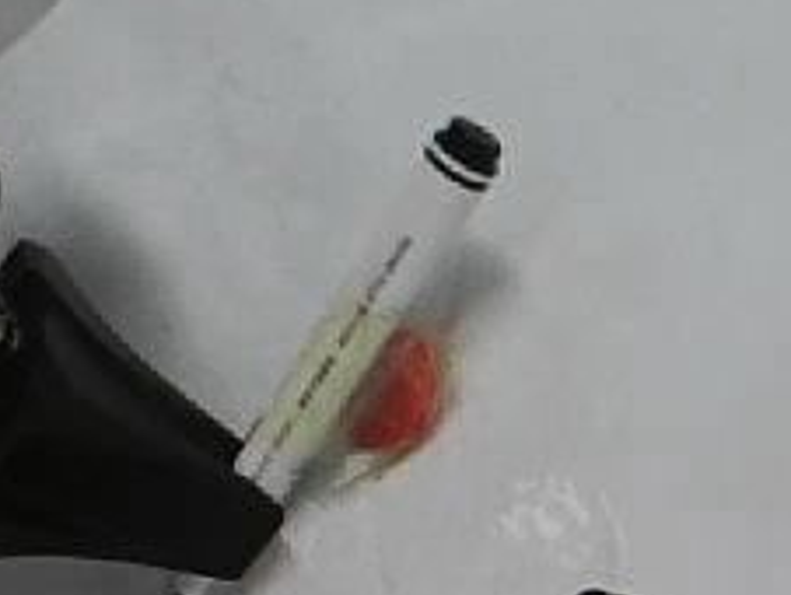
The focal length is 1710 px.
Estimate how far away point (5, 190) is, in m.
0.467
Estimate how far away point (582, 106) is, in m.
0.384
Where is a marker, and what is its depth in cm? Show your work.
Pixel: (456, 166)
Edge pixels: (259, 486), (483, 126)
Size in pixels = √((483 − 259)² + (486 − 126)²) = 424 px
Actual size ≈ 9.3 cm
Depth = focal length × actual size / size in pixels = 1710 × 9.3 / 424 = 37.5 cm
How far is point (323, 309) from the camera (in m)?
0.404
